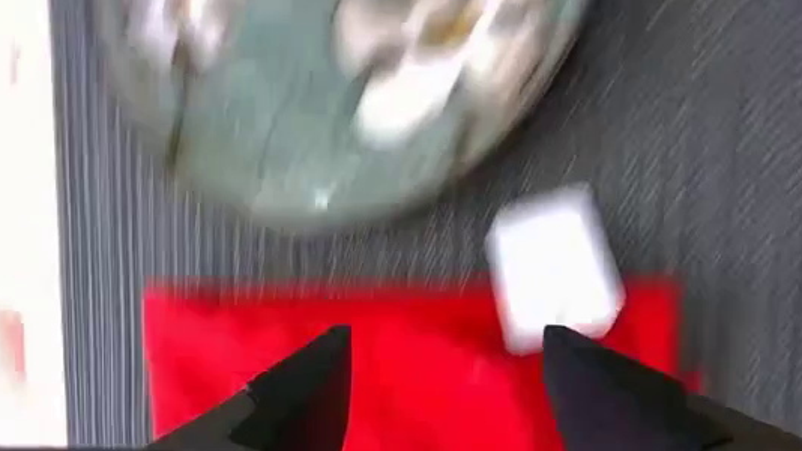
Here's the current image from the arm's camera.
how much left or right till im lined up with the red napkin at pixel 451,420
[inches] Digits only. Count left as positive.
-0.3
In the robot's wrist image, does the tool tip move up or down to aim at the red napkin at pixel 451,420?
down
